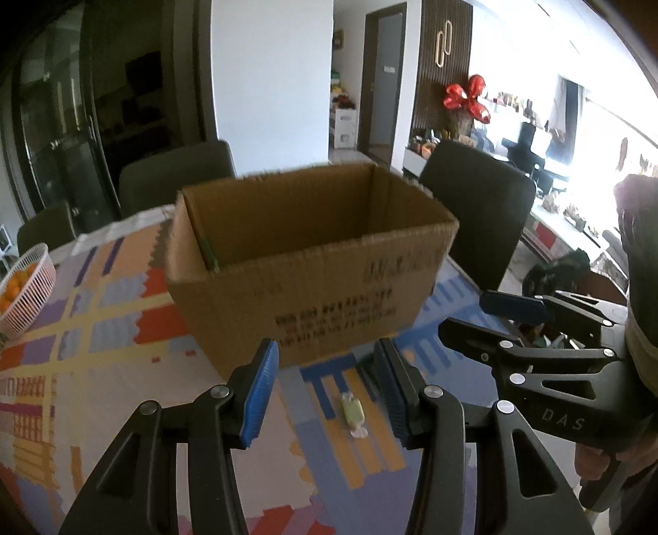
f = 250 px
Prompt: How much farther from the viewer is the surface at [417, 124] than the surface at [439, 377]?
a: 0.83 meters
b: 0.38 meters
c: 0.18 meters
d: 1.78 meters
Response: d: 1.78 meters

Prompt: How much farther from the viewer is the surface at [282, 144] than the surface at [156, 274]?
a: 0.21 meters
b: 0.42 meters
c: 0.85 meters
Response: c: 0.85 meters

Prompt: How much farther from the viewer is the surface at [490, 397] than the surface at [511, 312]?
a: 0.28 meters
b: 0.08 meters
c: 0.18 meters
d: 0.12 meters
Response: b: 0.08 meters

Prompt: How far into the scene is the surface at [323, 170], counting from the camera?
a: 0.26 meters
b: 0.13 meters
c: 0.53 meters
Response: a: 0.26 meters

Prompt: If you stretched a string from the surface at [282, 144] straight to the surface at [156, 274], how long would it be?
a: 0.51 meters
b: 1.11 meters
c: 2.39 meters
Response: b: 1.11 meters

